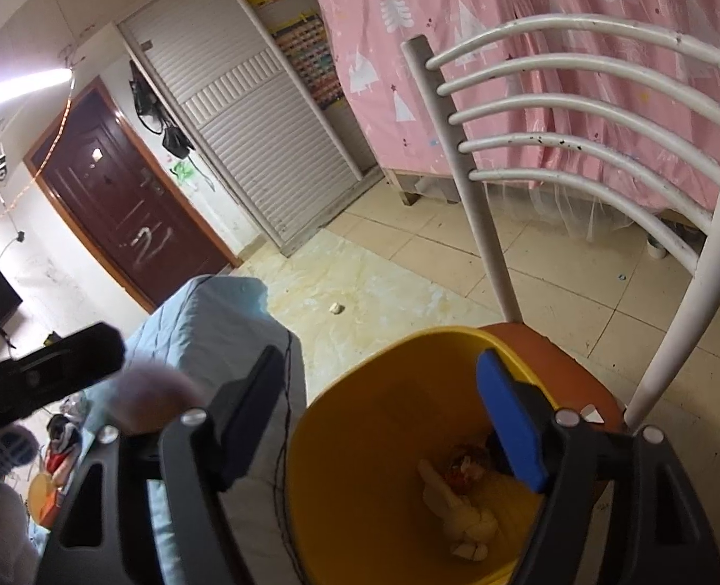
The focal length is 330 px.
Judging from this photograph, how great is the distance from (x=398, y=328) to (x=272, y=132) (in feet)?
4.668

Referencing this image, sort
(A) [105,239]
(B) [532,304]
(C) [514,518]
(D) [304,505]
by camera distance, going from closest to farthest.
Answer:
1. (D) [304,505]
2. (C) [514,518]
3. (B) [532,304]
4. (A) [105,239]

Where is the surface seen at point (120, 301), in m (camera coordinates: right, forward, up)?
(-1.974, 2.149, -0.103)

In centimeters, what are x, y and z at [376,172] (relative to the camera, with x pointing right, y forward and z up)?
(11.4, 219.4, 84.4)

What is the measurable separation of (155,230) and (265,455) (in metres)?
2.531

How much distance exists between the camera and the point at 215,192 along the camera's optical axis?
2270mm

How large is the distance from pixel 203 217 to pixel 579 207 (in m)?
2.452

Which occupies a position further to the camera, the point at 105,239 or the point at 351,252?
the point at 105,239

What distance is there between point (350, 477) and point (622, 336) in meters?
0.829

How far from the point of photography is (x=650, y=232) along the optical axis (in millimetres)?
164

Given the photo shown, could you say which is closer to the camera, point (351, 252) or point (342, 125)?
point (351, 252)

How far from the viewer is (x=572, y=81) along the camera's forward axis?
63.5 cm

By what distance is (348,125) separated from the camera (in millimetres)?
2010

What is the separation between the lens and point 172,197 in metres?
2.143

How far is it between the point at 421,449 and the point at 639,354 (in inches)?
28.12

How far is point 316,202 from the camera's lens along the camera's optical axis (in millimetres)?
2085

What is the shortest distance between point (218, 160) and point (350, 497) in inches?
74.83

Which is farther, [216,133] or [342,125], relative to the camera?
[342,125]

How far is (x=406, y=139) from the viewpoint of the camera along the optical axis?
51.34 inches

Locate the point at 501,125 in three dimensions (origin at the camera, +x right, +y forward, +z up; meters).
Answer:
(0.448, 0.875, 0.533)

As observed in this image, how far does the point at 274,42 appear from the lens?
1527 millimetres

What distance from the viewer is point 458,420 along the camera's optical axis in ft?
1.111

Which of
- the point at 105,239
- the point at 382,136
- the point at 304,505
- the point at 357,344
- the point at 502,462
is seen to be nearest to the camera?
the point at 304,505
